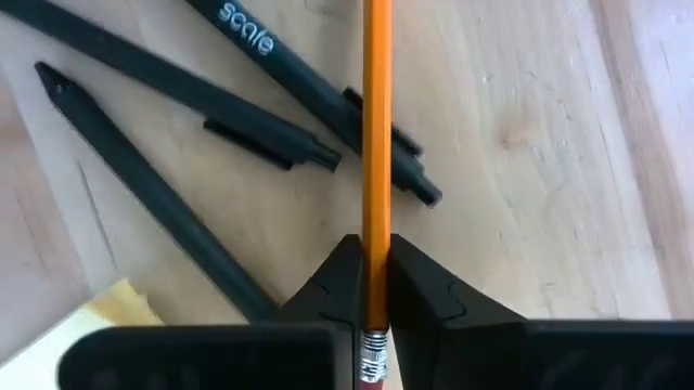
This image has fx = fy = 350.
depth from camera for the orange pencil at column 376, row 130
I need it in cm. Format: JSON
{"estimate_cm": 9.3}
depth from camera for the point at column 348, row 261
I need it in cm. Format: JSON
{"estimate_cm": 8.4}
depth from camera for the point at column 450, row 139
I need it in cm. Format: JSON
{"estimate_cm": 11.1}
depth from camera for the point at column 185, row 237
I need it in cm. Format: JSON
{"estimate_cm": 11.0}
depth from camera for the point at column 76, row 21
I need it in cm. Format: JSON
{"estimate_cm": 10.8}
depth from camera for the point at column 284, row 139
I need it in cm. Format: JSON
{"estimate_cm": 10.7}
